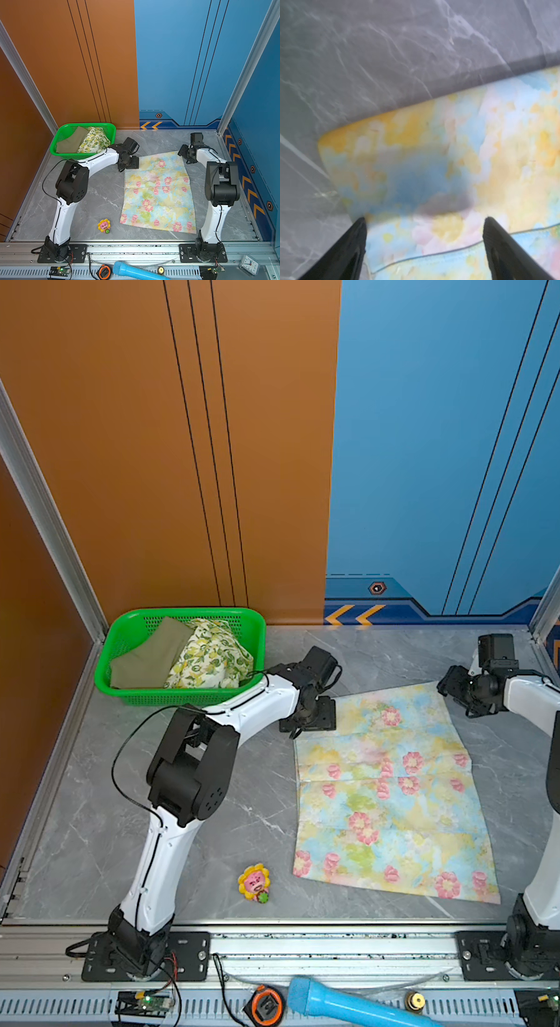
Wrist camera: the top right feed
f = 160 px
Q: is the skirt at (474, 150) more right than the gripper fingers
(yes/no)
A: Yes
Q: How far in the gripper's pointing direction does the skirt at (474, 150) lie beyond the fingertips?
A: 2.6 centimetres
